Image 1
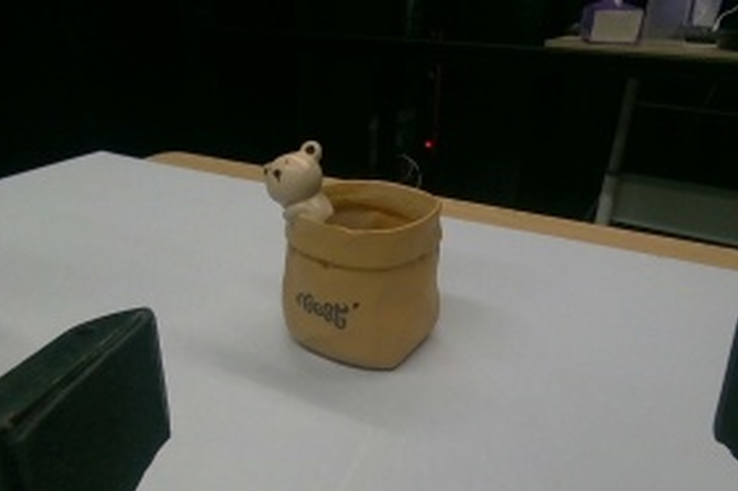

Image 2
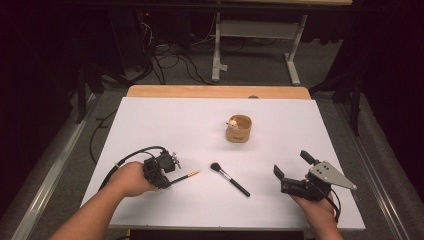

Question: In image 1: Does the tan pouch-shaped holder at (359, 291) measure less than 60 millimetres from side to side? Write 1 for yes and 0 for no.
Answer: 0

